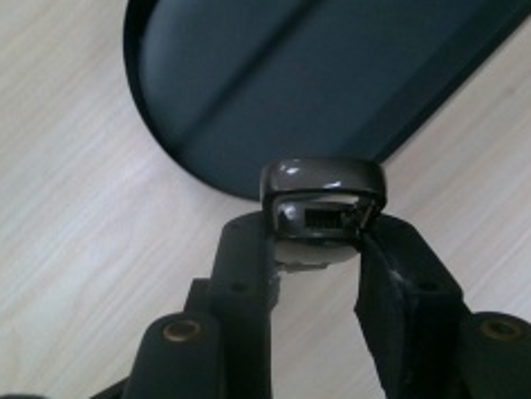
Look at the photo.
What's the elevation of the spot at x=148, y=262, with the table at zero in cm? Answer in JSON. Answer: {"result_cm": 0.0}
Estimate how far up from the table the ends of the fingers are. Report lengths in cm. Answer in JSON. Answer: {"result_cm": 15.6}
